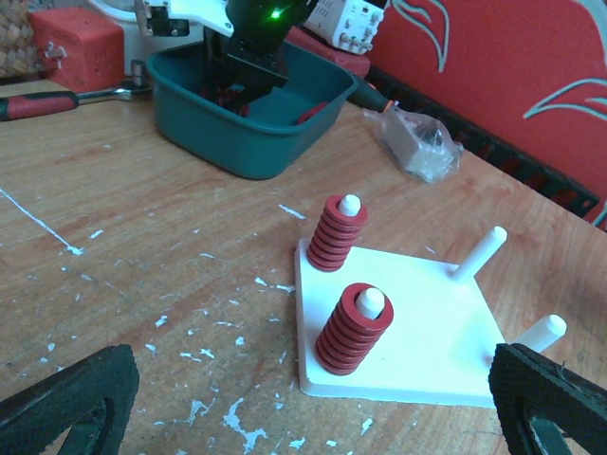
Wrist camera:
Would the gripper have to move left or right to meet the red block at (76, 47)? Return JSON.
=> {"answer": "left"}
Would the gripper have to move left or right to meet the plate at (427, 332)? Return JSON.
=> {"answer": "right"}
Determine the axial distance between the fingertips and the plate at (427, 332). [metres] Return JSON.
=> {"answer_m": 0.135}
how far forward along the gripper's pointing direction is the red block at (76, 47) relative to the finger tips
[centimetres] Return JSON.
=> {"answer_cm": 31.2}
